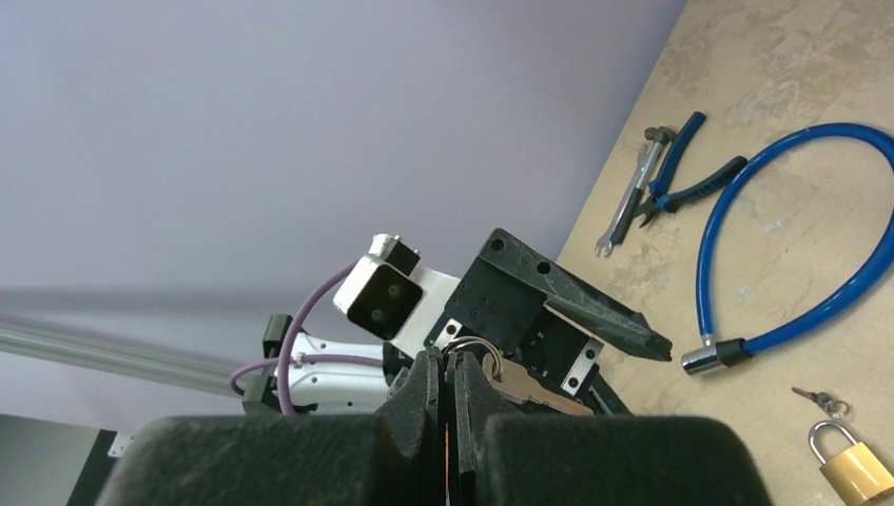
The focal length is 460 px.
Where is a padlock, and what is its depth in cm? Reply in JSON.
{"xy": [861, 480], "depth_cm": 30.8}
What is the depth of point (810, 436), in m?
0.351
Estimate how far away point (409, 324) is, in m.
0.290
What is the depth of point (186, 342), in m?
0.749
